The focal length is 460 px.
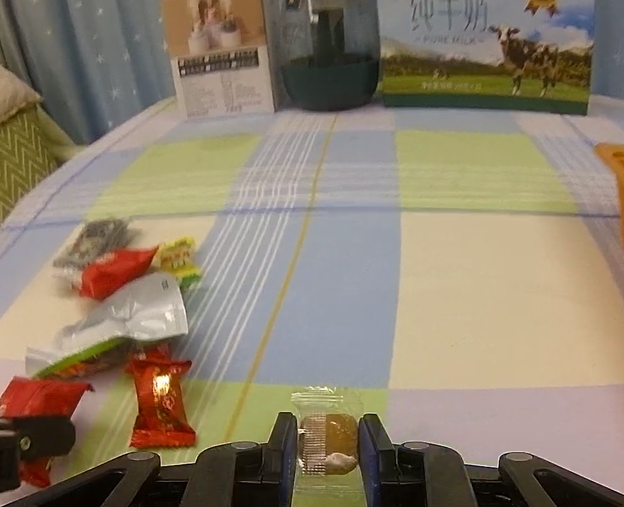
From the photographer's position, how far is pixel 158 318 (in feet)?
0.81

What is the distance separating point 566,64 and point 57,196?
633 millimetres

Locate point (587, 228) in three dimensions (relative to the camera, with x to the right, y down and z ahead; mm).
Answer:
(211, -25, 323)

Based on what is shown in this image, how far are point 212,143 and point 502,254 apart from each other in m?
0.36

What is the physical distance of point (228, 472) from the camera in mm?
80

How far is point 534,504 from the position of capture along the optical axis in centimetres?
6.3

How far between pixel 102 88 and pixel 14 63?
0.40 meters

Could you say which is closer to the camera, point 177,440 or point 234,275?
point 177,440

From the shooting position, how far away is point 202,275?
1.062 feet

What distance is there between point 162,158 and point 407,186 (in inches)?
11.34

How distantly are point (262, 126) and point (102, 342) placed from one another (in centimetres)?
39.9

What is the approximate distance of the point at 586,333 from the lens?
23.6 centimetres

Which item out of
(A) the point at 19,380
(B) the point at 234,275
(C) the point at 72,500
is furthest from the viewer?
(B) the point at 234,275

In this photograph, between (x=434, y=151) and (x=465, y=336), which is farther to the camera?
(x=434, y=151)

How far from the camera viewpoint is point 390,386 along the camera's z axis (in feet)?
0.74

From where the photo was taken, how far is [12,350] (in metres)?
0.28

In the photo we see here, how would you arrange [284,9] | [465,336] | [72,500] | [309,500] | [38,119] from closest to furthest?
[72,500] → [309,500] → [465,336] → [284,9] → [38,119]

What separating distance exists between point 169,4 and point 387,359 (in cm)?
54.1

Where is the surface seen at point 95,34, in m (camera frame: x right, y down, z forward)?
(-0.594, -0.621, 1.117)

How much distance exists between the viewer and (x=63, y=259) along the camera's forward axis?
330mm

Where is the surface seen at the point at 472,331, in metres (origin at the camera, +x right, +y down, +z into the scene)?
(0.089, 0.042, 0.250)

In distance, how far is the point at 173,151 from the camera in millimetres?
539

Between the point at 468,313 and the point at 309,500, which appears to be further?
the point at 468,313
